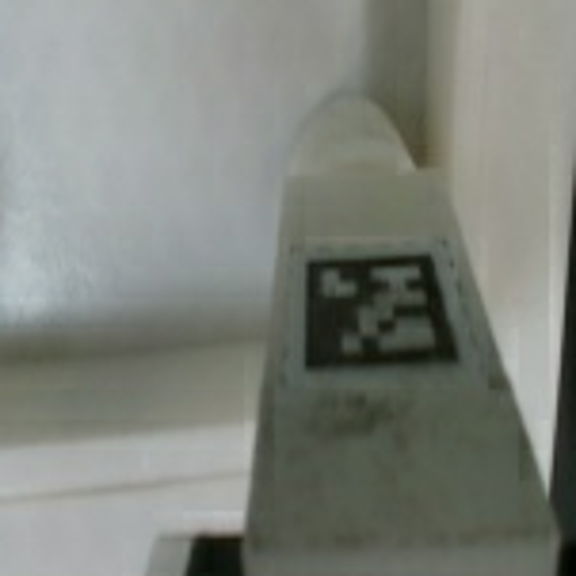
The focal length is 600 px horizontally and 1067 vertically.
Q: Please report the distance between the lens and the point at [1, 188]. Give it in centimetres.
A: 14.9 centimetres
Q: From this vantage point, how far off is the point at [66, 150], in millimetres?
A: 148 millimetres
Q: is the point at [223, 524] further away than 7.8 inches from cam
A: no
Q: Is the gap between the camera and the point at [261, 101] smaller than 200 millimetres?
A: yes
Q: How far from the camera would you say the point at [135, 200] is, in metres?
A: 0.150 metres
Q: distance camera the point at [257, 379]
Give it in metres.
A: 0.147 metres
